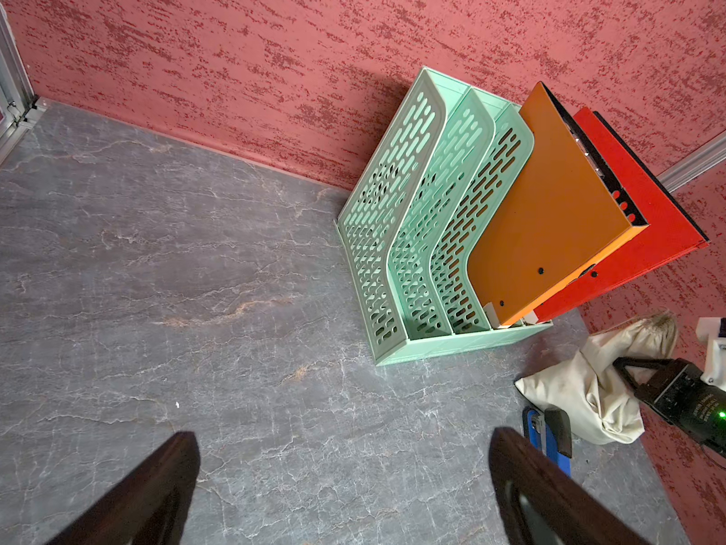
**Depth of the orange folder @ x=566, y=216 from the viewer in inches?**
14.0 inches

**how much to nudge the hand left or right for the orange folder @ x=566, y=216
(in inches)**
right: 10.2 inches

